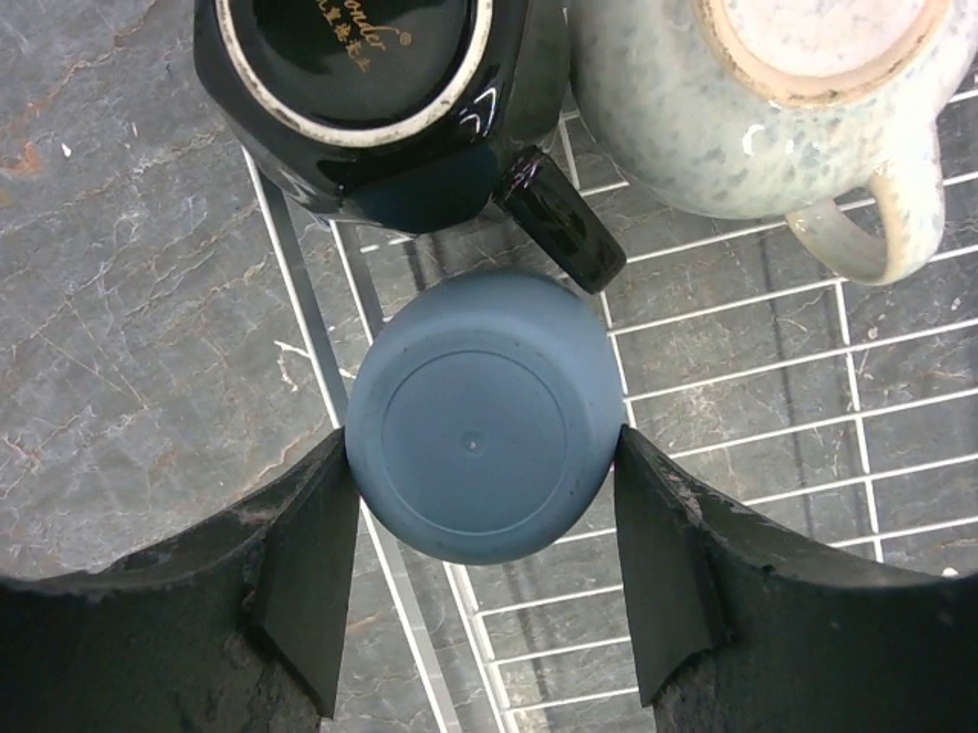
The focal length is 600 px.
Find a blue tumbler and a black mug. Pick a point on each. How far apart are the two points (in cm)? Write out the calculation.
Blue tumbler: at (480, 434), depth ~ 11.5 cm
Black mug: at (365, 77), depth ~ 10.1 cm
Gap across the image ~ 6.5 cm
Depth gap = 11.5 - 10.1 = 1.4 cm
Straight-line distance = sqrt(gap across the image**2 + depth gap**2) = sqrt(6.5**2 + 1.4**2) = 6.6 cm
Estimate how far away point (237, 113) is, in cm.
10.5
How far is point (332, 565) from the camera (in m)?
0.115
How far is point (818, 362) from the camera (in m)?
0.267
